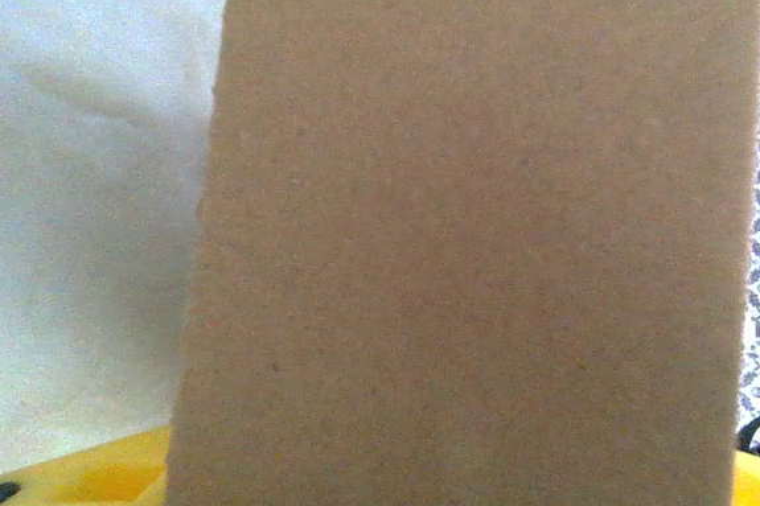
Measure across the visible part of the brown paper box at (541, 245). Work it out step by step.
Actual size ≈ 5.1 cm
Edge pixels: (203, 225), (744, 257)
Size in pixels = sqrt((744 - 203)^2 + (257 - 225)^2) = 542 px
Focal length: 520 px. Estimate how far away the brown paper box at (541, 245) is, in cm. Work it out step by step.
Distance = focal length * actual size / size in pixels = 520 * 5.1 / 542 = 4.9 cm
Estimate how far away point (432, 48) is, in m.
0.049
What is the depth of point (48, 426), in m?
0.084
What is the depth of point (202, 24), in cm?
10.7
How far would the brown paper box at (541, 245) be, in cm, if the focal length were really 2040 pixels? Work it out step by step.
Distance = focal length * actual size / size in pixels = 2040 * 5.1 / 542 = 19.2 cm
